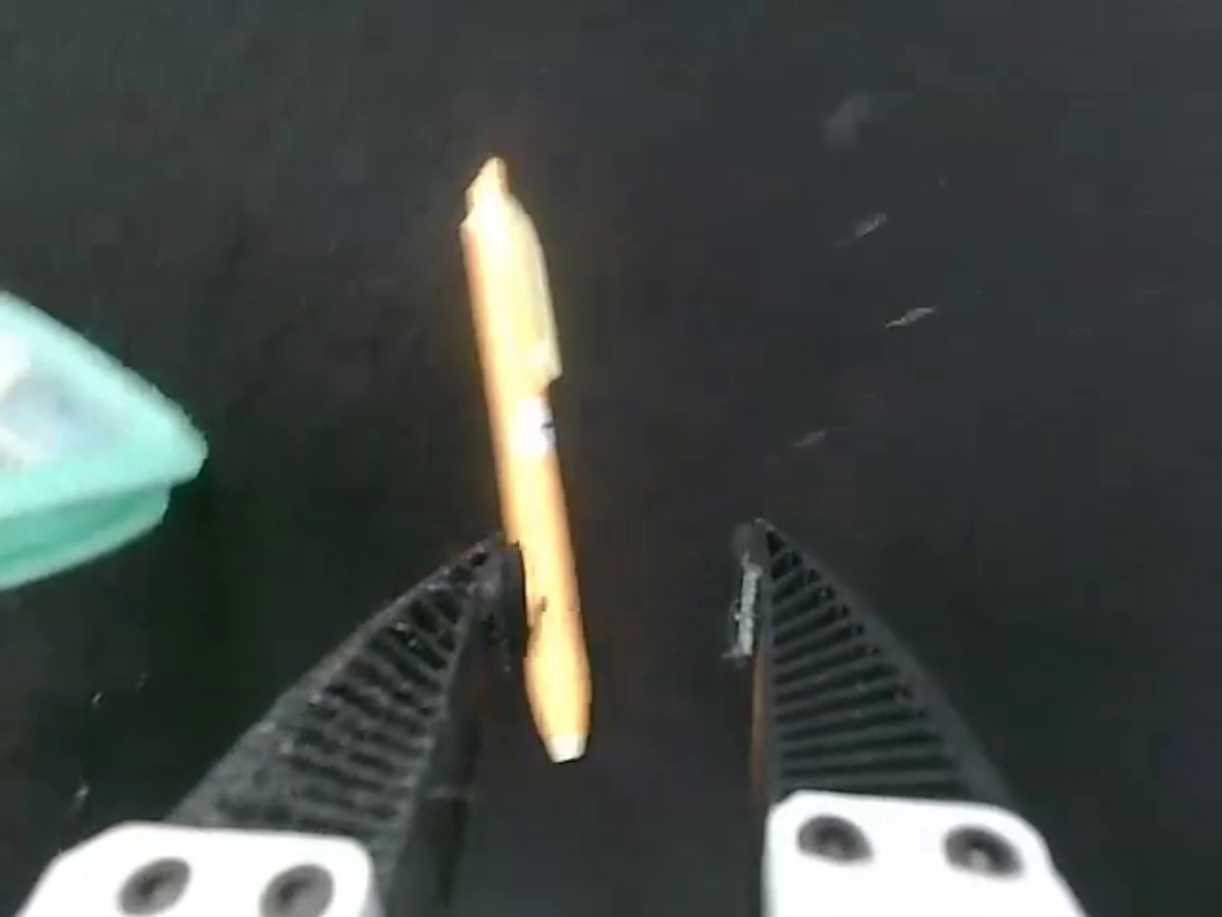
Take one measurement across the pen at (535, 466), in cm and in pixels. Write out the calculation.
True size ≈ 15.0 cm
Endpoints: (491, 159), (577, 757)
Size in the image = sqrt((577 - 491)^2 + (757 - 159)^2) = 604 px
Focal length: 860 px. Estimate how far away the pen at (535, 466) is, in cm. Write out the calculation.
Depth = focal length * true size / size in the image = 860 * 15.0 / 604 = 21.4 cm
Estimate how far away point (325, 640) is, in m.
0.196
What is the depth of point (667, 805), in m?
0.196
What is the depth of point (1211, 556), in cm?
22.4
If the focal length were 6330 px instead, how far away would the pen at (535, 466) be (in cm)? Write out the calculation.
Depth = focal length * true size / size in the image = 6330 * 15.0 / 604 = 157.2 cm
